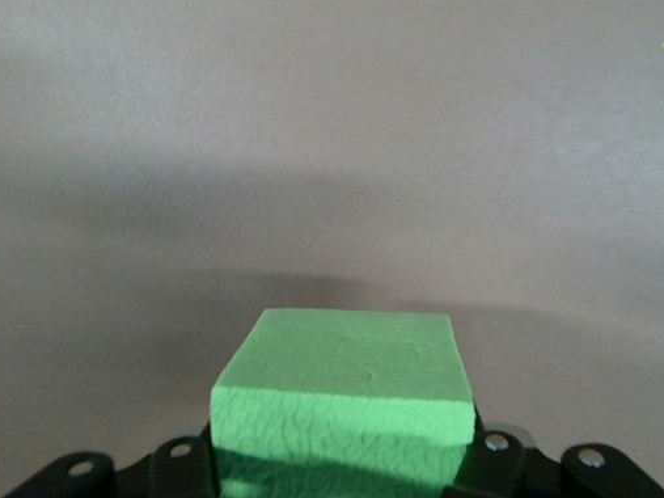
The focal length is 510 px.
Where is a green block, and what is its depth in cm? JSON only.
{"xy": [343, 412], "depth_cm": 11.2}
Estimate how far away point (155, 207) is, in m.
0.245
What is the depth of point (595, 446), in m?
0.107
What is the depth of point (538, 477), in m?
0.108
